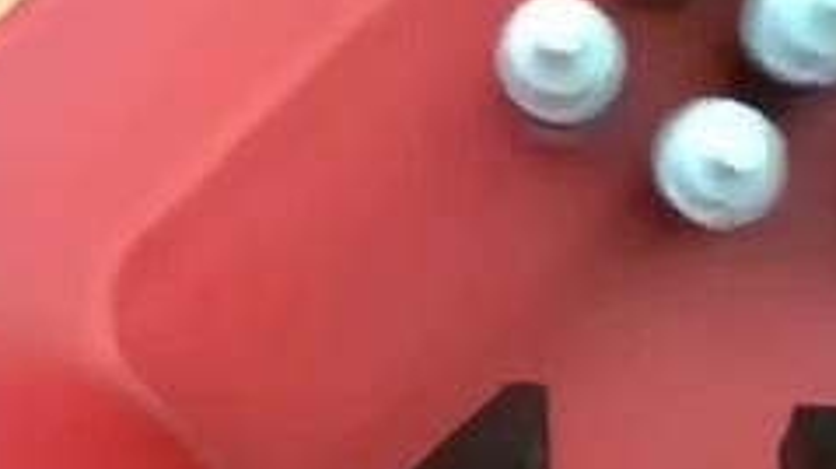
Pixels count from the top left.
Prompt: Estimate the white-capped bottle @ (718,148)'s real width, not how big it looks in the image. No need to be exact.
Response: Approx. 2 centimeters.

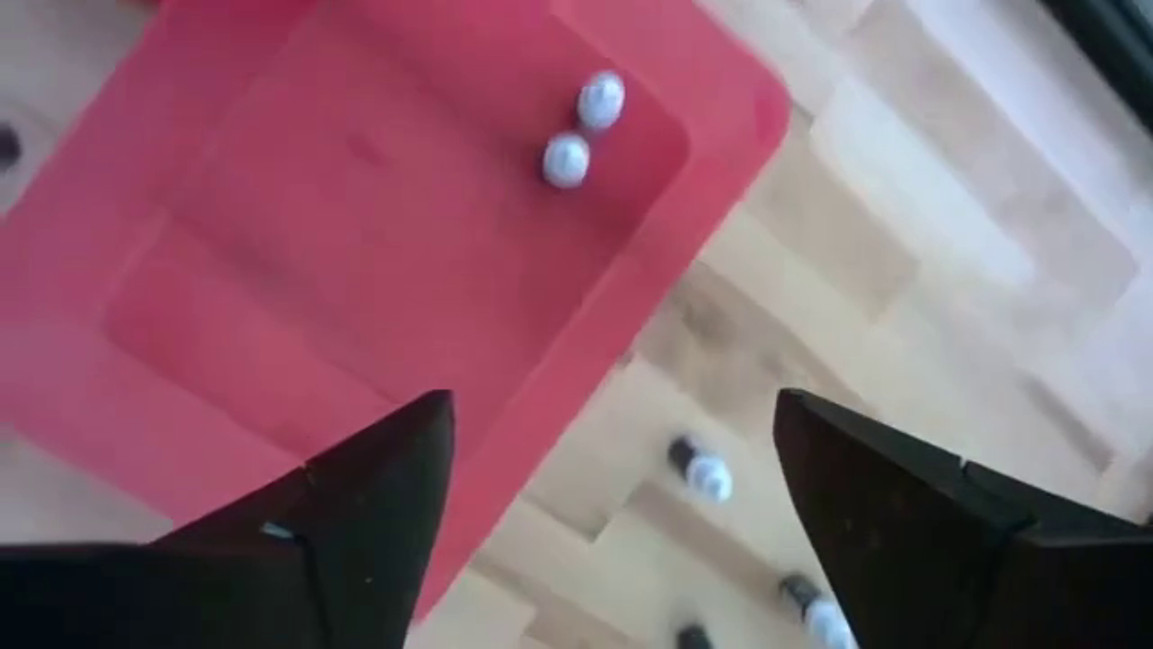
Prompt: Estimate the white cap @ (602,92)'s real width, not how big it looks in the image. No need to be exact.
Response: Approx. 2 centimeters.

